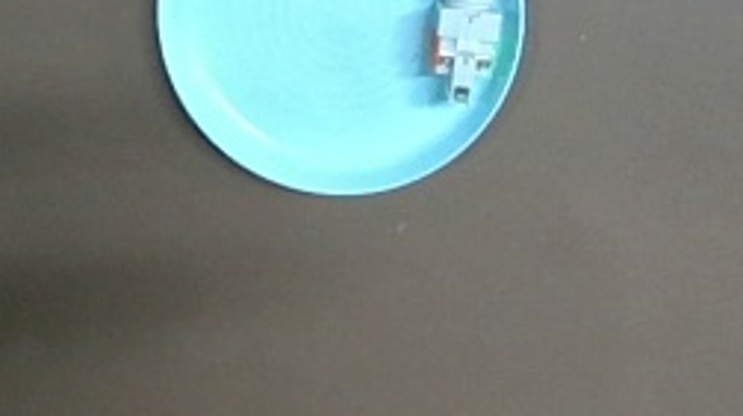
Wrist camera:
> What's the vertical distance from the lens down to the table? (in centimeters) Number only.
58.5
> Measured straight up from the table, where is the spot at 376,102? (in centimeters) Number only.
0.0
